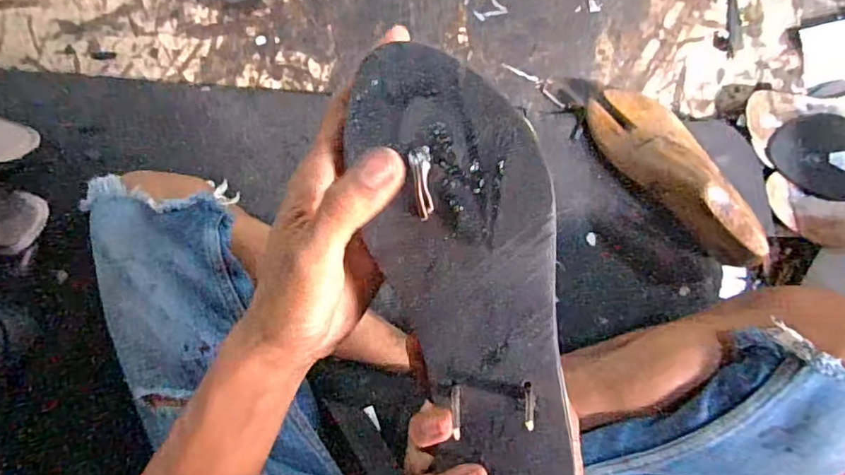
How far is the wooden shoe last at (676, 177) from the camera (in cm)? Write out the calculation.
Edges: (591, 95), (769, 255)
Actual size ≈ 24.4 cm
Size in pixels = √((769 - 591)² + (255 - 95)²) = 239 px
Focal length ≈ 530 px
Distance from the camera = focal length · actual size / size in pixels = 530 · 24.4 / 239 = 54.1 cm
